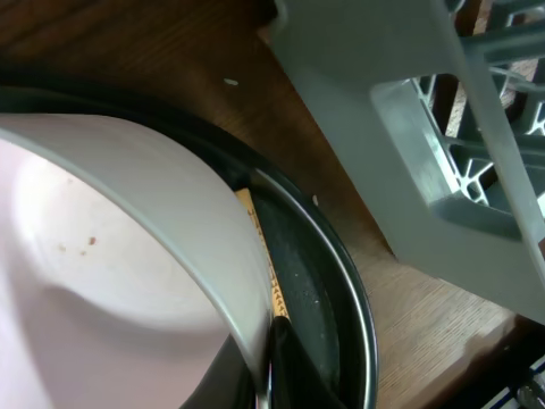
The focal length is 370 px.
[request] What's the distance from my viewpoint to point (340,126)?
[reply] 16.4 centimetres
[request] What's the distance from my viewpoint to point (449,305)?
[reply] 24.6 centimetres
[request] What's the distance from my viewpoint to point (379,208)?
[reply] 18.6 centimetres
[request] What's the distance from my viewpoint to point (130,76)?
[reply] 16.3 centimetres
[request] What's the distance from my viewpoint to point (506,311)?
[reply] 26.0 centimetres
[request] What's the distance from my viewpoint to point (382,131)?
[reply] 13.5 centimetres
